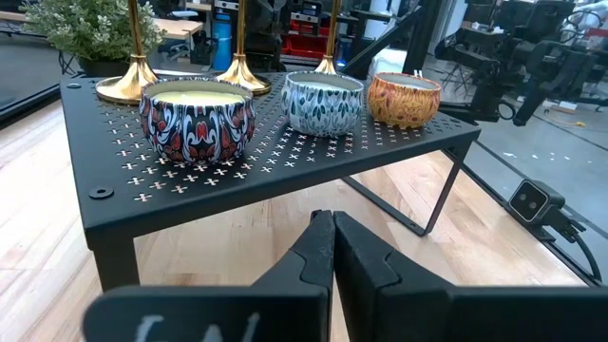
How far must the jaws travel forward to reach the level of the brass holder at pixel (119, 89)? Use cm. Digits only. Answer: 14.7
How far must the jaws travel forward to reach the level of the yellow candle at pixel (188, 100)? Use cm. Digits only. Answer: 6.4
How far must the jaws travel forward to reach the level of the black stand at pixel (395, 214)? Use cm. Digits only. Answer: 25.3
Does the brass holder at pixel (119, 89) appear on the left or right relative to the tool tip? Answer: left
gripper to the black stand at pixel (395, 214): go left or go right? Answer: right
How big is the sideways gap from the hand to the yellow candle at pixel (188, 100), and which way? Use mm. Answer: 71 left
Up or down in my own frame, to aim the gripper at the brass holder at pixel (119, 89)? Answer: up
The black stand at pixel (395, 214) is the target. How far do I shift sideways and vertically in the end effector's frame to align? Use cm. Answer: 10.2 right, 12.5 down
